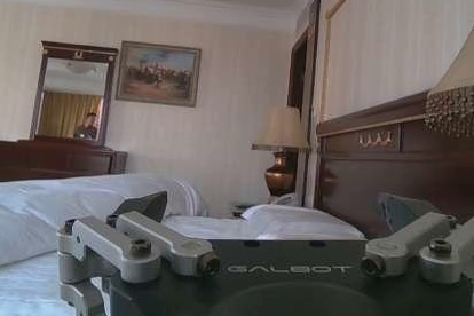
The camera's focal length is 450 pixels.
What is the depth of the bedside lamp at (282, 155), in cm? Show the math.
True size ≈ 54.5 cm
Edge pixels: (270, 112), (291, 186)
Size in the image = √((291 - 270)² + (186 - 112)²) = 77 px
Depth = focal length · true size / size in the image = 450 · 54.5 / 77 = 318.5 cm
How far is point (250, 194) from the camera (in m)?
4.443
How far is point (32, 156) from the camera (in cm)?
386.4
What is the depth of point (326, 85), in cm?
302.4
